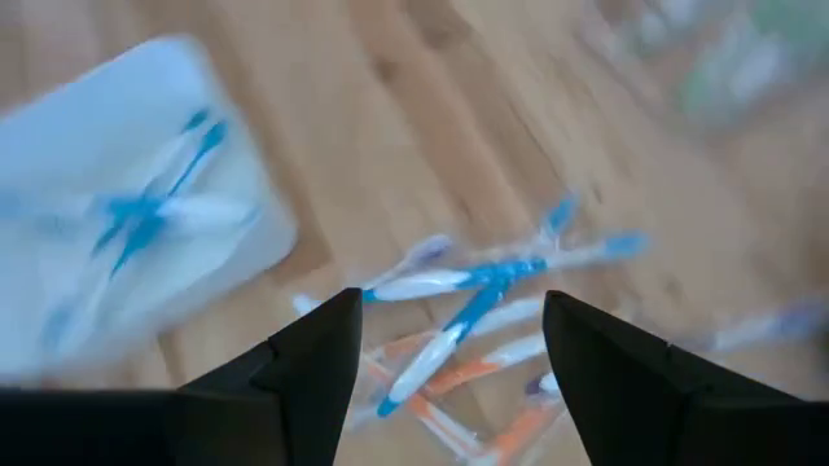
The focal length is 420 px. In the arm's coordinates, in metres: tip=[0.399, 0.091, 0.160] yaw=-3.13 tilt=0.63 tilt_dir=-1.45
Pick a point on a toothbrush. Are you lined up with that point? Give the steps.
Toothbrush: pixel (438, 350)
Where the gripper would land, going straight down: (453, 332)
Gap right in the picture ≈ -0.009 m
Gap up in the picture ≈ -0.011 m
Picture right, in the arm's axes = (cos(yaw), sin(yaw)) = (cos(-3.13), sin(-3.13)) = (-1.000, -0.012)
Picture up, in the arm's axes = (-sin(yaw), cos(yaw)) = (0.012, -1.000)
Move = gap right × picture right + gap up × picture up = -0.009 × (-1.000, -0.012) + (-0.011) × (0.012, -1.000) = (0.009, 0.011) m
Target = tip + move = (0.399, 0.091) + (0.009, 0.011) = (0.408, 0.102) m
Distance to move = √(0.009² + 0.011²) = 0.014 m
Lined up (within 0.02 m)? 0.014 < 0.02, so yes
